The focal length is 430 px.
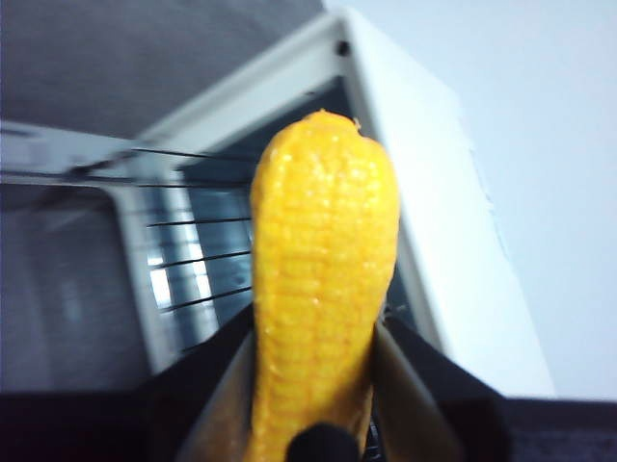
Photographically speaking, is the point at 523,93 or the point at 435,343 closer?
the point at 435,343

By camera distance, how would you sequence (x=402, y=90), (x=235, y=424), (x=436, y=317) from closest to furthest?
(x=235, y=424) → (x=436, y=317) → (x=402, y=90)

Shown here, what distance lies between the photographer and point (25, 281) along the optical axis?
24.0cm

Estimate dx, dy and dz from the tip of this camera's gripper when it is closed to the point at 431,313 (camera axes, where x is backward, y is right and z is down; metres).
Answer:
(-0.061, 0.052, 0.012)

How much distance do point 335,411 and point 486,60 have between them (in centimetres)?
56.4

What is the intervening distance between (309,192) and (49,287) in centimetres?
22.0

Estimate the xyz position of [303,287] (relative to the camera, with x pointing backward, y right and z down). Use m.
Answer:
(-0.098, -0.003, 0.013)

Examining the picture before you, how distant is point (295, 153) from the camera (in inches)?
3.81

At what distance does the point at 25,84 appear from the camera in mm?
273

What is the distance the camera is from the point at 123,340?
0.912 feet

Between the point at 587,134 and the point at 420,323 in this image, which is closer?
the point at 420,323

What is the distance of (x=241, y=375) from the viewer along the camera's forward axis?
0.10m

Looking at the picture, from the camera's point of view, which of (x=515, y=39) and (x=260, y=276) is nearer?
(x=260, y=276)

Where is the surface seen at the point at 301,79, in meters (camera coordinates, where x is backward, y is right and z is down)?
(-0.228, -0.008, -0.079)

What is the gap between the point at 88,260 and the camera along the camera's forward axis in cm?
27.4

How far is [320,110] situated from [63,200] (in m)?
0.17

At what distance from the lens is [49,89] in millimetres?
286

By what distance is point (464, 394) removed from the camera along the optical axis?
0.08 metres

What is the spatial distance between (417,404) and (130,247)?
0.849 feet

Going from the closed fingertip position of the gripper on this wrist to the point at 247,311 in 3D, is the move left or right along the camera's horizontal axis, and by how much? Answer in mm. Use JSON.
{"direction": "left", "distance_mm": 19}

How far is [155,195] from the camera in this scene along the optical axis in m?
0.29

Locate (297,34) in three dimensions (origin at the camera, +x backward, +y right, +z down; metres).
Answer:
(-0.220, -0.009, -0.099)

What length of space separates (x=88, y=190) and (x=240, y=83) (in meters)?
0.13

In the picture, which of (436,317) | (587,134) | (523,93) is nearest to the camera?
(436,317)

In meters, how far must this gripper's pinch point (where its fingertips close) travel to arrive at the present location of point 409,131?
0.14

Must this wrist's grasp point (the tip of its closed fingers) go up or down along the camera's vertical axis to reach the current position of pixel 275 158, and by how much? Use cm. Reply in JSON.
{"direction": "up", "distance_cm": 4.2}

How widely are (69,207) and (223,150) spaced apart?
0.10 metres
